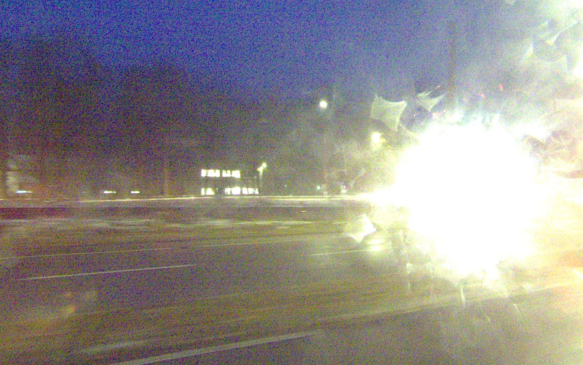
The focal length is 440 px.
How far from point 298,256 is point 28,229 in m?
7.49

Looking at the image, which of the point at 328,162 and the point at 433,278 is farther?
the point at 328,162

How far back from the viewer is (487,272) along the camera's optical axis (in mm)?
7619

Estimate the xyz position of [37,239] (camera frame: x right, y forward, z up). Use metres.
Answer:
(-6.34, 10.81, -1.37)

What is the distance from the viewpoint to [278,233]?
47.0ft

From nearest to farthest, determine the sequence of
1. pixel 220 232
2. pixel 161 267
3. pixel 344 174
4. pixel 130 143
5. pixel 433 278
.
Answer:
pixel 433 278 → pixel 161 267 → pixel 220 232 → pixel 344 174 → pixel 130 143

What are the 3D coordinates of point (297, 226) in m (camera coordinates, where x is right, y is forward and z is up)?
(0.21, 15.42, -1.49)

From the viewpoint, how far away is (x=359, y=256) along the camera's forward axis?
9.91 metres

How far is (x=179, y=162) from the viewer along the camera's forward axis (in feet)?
171

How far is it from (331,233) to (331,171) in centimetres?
1948

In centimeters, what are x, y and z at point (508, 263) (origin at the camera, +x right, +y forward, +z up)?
(431, 877, -155)

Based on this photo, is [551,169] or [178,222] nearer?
[178,222]

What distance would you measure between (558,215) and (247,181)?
133ft

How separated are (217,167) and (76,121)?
58.5 feet

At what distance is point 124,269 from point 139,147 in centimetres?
4443

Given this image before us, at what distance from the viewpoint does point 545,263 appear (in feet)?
27.9

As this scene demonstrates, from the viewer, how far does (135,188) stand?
47332mm

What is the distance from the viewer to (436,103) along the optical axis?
42.6 m

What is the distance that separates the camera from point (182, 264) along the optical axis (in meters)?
8.75

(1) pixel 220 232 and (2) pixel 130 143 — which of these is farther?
(2) pixel 130 143

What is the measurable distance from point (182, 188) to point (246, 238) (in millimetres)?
40519

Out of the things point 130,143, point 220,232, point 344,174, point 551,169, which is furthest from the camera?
point 551,169

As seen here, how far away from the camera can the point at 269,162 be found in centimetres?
5944
